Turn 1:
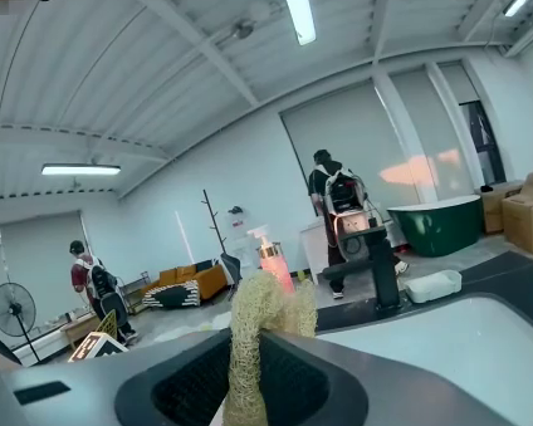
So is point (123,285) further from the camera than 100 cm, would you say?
Yes.
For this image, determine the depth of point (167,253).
~353 cm.
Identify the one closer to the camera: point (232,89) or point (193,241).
Point (232,89).
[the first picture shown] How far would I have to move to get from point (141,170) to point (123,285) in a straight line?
~257 cm.
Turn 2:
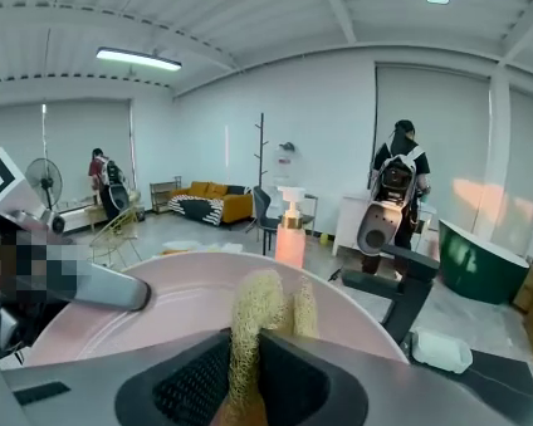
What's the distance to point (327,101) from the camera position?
~247 cm.
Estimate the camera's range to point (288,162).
~283 cm.
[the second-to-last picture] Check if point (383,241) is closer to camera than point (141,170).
Yes.
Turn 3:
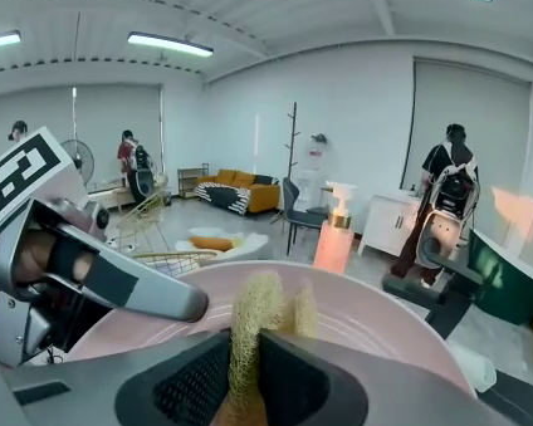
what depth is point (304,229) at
~288 cm.
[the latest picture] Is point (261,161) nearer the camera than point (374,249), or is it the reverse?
Point (374,249).
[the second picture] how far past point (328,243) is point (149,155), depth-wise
~110 cm.
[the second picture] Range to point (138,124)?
~343 cm.
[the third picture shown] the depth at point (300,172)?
~288 cm.
